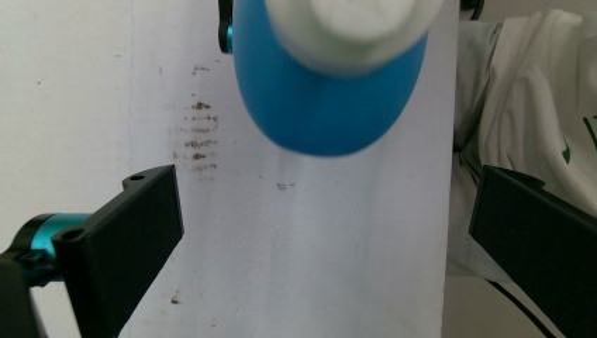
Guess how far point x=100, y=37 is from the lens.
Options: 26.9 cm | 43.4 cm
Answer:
26.9 cm
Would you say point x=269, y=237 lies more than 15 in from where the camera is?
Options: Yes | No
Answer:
No
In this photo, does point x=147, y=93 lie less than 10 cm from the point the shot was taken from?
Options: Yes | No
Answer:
No
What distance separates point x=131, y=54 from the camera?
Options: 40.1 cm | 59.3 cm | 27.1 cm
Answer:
27.1 cm
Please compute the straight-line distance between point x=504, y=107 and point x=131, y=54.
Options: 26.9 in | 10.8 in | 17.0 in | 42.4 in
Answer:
17.0 in
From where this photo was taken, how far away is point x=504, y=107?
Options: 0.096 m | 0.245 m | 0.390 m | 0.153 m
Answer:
0.390 m
